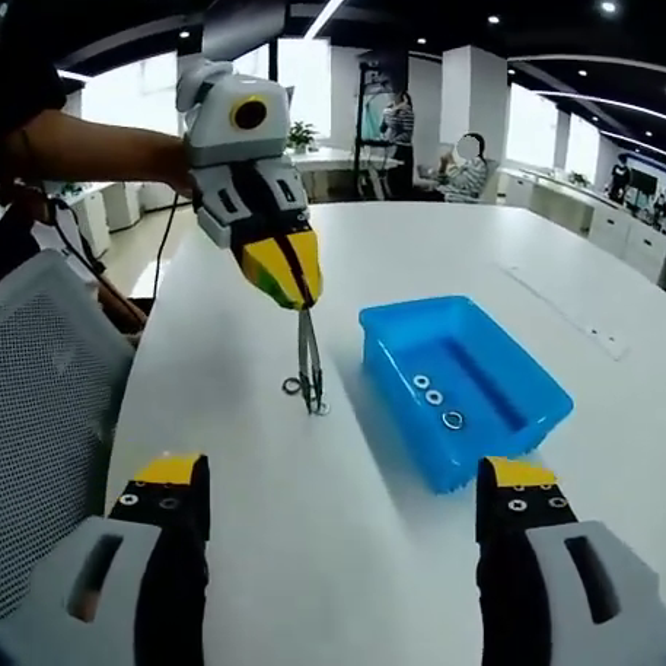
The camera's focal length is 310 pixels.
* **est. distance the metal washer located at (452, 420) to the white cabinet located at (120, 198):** 168.1 in
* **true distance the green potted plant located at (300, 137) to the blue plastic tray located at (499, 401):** 126.8 in
